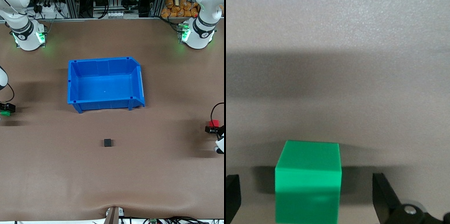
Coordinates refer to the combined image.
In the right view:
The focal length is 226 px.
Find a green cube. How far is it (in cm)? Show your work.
Location: (308, 191)
Opposite edges: (275, 181), (340, 185)
Size in pixels = √((340 − 275)² + (185 − 181)²) = 65 px
True size ≈ 3.5 cm
Depth = focal length × true size ÷ size in pixels = 226 × 3.5 ÷ 65 = 12.2 cm
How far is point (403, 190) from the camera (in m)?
0.154
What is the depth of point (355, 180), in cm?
15.4
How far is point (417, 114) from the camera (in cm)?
14.1
